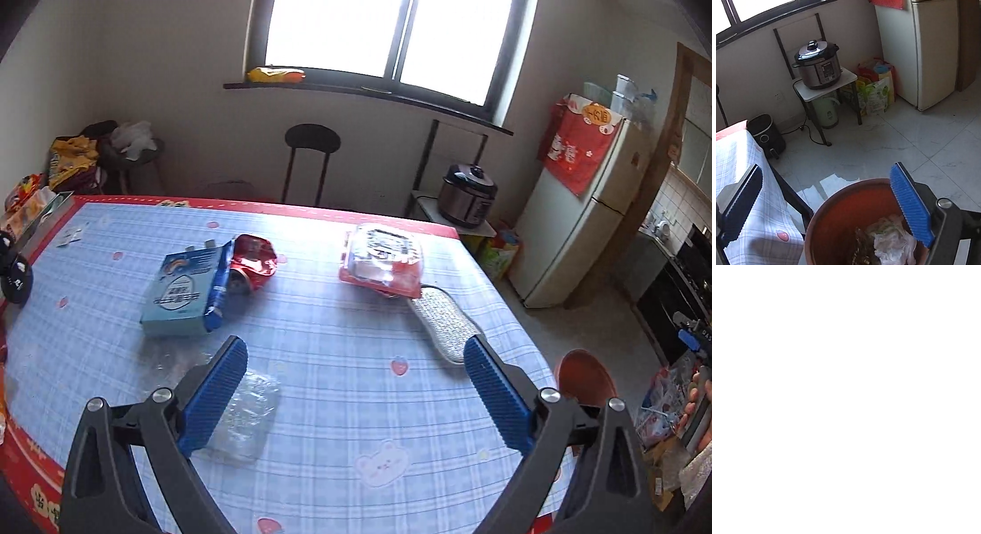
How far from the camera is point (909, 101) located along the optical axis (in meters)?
1.530

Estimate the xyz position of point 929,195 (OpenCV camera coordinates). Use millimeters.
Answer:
(41, 32, 86)

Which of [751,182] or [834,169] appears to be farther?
[834,169]

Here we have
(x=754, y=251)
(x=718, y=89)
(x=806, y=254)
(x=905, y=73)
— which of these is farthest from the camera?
(x=905, y=73)

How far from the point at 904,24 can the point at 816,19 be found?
650mm

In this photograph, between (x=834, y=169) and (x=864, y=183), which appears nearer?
(x=864, y=183)

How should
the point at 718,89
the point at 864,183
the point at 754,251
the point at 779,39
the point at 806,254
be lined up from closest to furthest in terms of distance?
the point at 754,251 → the point at 806,254 → the point at 864,183 → the point at 718,89 → the point at 779,39

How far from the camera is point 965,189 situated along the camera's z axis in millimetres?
955

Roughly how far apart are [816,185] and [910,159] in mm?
635

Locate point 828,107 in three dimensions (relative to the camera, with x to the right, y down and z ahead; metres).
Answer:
(-0.154, -0.190, 1.439)

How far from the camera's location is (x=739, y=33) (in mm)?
1028

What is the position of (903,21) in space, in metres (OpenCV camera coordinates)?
(0.387, -0.718, 1.081)

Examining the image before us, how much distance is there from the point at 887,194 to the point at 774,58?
4.180 ft

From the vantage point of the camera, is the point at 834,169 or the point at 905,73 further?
the point at 905,73

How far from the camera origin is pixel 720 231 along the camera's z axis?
0.195ft

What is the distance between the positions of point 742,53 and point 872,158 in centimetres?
116.7

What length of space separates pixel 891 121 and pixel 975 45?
3.497 feet

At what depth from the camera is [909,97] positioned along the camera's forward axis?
4.935ft

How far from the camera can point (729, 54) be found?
106.9 cm

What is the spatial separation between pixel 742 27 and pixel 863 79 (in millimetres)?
1029

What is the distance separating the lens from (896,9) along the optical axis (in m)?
1.063

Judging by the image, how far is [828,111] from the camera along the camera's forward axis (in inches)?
57.36

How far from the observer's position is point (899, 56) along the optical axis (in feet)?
4.385
